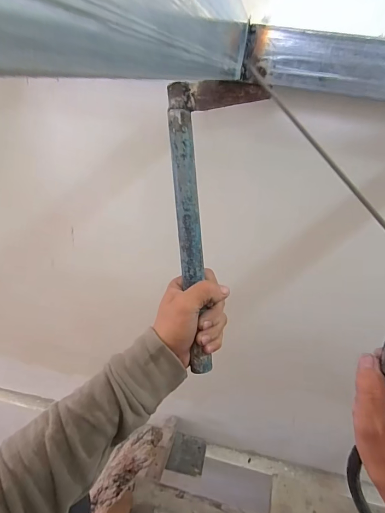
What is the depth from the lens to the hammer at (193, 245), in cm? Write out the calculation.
Edges: (209, 80), (209, 371)
True size parallel to the image plane ≈ 33.0 cm
Size in pixels = 371 - 80 = 291 px
Focal length ≈ 310 px
Depth = focal length · true size / size in pixels = 310 · 33.0 / 291 = 35.2 cm
